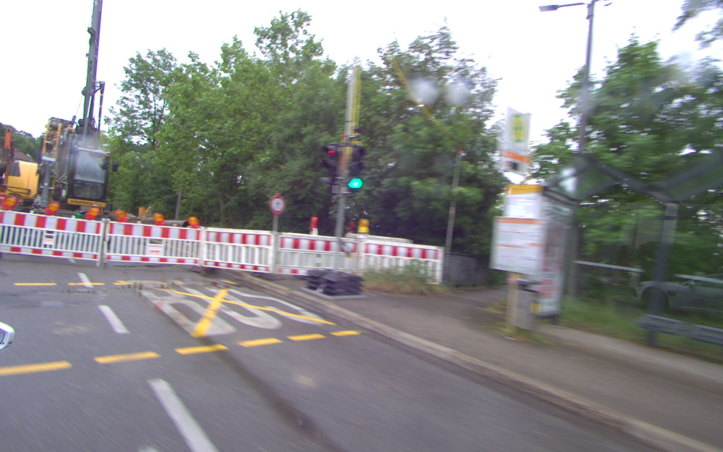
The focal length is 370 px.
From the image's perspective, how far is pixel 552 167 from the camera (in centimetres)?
1001

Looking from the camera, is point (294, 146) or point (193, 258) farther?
point (294, 146)

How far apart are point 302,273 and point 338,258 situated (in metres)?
1.74

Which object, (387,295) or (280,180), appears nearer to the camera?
(387,295)

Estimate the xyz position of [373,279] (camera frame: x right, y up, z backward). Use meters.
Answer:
(0.25, -0.99, -8.94)

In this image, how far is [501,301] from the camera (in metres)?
8.66

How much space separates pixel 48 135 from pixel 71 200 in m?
3.03

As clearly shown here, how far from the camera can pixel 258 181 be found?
50.9ft

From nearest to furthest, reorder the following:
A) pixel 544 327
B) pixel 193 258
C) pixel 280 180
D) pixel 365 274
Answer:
pixel 544 327 → pixel 365 274 → pixel 193 258 → pixel 280 180

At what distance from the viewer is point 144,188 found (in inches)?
1260

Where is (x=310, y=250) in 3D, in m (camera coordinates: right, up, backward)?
(-1.31, -0.35, -9.23)

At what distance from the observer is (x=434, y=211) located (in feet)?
36.3

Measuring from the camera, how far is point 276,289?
8115 mm

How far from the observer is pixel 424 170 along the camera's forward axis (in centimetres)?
1024

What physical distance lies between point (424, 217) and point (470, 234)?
1983mm

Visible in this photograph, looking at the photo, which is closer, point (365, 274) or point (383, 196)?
point (365, 274)

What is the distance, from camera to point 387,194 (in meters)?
11.2

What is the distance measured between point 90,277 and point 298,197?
9012mm

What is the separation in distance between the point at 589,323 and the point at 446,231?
4516 mm

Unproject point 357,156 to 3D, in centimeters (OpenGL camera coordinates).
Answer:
(-12, 153, -748)

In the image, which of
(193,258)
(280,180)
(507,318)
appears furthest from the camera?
(280,180)

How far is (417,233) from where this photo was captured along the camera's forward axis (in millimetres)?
11605

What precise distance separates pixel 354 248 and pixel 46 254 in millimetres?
7096
